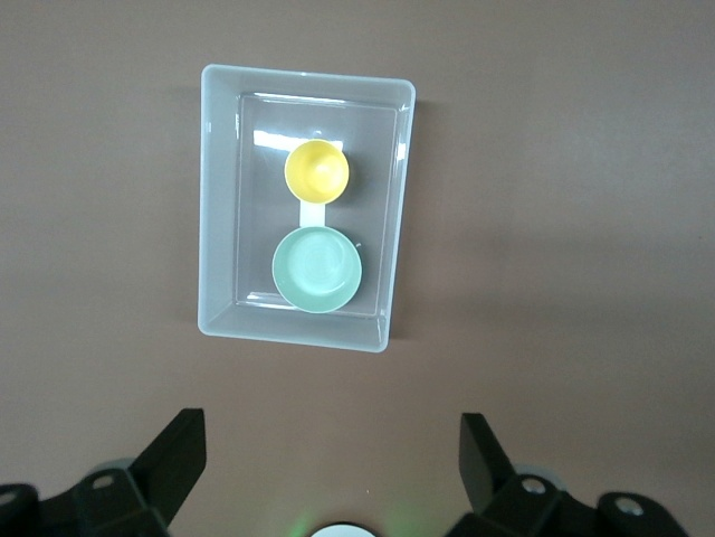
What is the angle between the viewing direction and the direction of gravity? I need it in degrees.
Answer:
About 12 degrees.
